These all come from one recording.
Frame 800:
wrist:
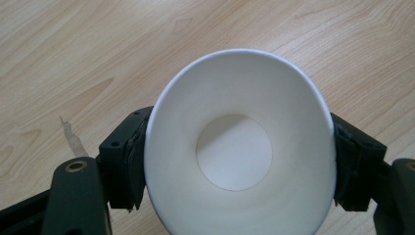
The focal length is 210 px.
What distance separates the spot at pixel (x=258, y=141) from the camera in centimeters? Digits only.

13.4

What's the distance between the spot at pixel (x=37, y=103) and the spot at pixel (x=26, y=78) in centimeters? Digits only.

2.7

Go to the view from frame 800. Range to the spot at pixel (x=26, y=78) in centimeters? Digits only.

18.3

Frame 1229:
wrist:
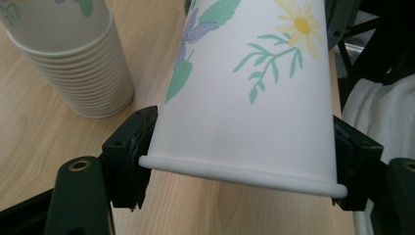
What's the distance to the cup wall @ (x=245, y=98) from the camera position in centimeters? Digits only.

6.0

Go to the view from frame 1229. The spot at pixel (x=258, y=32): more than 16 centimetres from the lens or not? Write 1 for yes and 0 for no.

0

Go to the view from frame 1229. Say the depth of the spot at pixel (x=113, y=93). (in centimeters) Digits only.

21.1

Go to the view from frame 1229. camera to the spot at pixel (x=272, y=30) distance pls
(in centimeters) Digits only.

6.4

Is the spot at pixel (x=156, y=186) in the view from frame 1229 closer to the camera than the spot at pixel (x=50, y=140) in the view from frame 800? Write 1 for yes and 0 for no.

0

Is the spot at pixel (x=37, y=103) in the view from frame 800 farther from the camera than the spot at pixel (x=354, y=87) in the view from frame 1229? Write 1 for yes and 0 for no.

0

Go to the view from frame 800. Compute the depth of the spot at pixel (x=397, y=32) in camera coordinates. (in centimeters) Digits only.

16.5

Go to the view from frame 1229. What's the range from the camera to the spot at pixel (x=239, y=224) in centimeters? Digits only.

19.7

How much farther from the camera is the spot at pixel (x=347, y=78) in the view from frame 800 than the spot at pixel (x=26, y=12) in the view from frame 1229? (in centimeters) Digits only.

3.7

